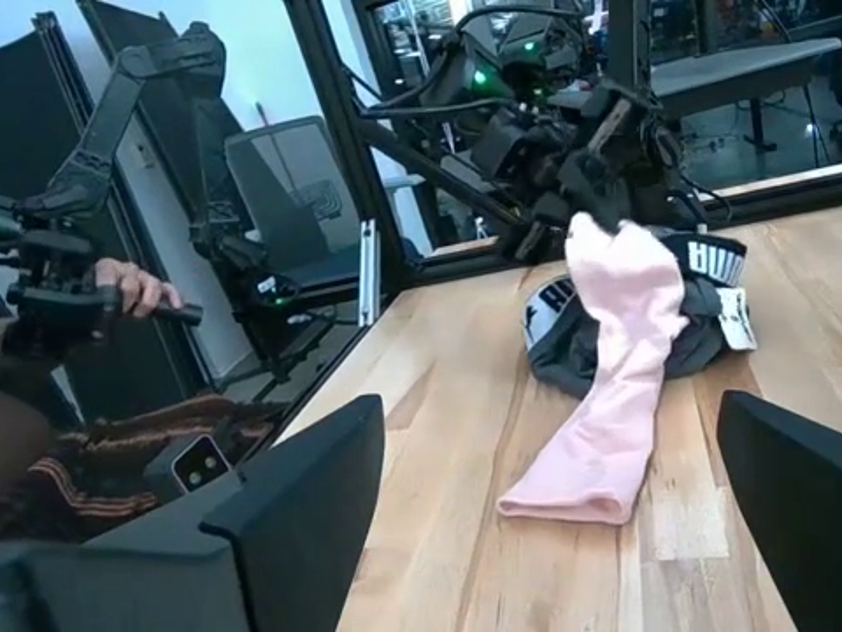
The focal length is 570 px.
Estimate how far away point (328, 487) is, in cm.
8.0
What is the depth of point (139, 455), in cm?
57.1
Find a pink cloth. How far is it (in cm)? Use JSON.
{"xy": [579, 483], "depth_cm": 34.4}
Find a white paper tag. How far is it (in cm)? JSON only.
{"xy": [735, 316], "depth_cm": 42.8}
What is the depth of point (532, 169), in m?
0.49
